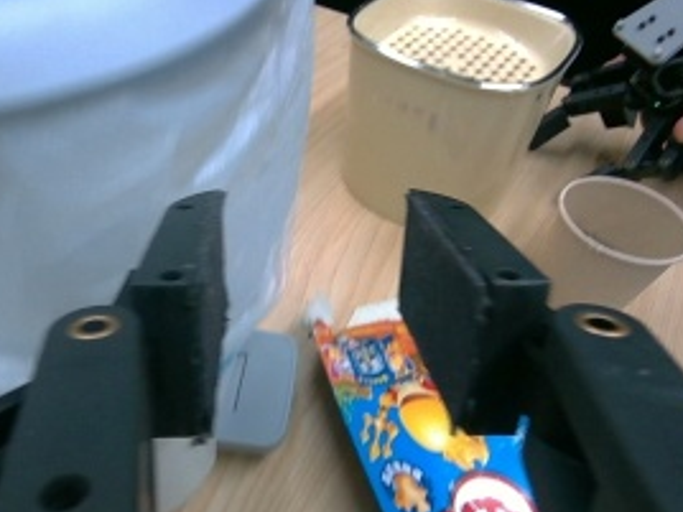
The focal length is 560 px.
Depth to pixel 258,447, please.
=> ~272 millimetres
How far do you reckon pixel 513,120 is from pixel 235,510?
=> ~280 millimetres
Find the depth of pixel 559,403.
=> ~75 millimetres
In the actual world, pixel 531,378 is how far from pixel 276,149?
=> ~102 millimetres
How far away from the viewer does pixel 276,149 sit?
=> ~160 millimetres
Which is further off, pixel 513,120 or pixel 62,368?
=> pixel 513,120
What's the camera depth reading for pixel 531,378?
=> ~83 millimetres
